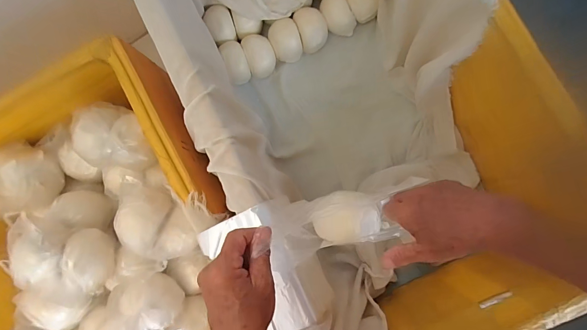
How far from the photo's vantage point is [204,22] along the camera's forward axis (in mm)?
654

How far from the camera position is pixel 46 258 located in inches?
17.82

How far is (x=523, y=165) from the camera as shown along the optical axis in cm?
53.9

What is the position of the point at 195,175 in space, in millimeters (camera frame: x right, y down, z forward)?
(-144, 15, 488)

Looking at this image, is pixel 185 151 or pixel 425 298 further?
pixel 425 298

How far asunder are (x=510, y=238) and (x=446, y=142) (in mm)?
404

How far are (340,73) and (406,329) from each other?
508mm

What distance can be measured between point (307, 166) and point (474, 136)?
33.2 centimetres

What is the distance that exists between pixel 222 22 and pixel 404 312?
64.3cm

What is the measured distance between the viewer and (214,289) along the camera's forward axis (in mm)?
291

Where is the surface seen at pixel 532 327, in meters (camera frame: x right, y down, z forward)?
(0.294, 0.200, 0.404)

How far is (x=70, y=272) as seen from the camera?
454mm

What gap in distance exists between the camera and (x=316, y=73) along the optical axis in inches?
28.69

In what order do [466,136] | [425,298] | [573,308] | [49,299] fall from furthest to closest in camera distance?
[466,136]
[425,298]
[49,299]
[573,308]

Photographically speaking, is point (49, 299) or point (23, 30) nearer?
point (49, 299)

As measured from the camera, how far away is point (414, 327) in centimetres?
49.6

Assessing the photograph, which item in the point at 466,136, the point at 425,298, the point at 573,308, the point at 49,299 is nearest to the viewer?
the point at 573,308

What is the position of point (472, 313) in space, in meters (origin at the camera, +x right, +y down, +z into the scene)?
(0.247, 0.206, 0.455)

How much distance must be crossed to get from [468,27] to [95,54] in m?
0.545

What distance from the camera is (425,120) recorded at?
0.675 m

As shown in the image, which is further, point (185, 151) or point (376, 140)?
point (376, 140)

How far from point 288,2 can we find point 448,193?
1.745 ft

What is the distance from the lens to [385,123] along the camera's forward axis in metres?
0.702
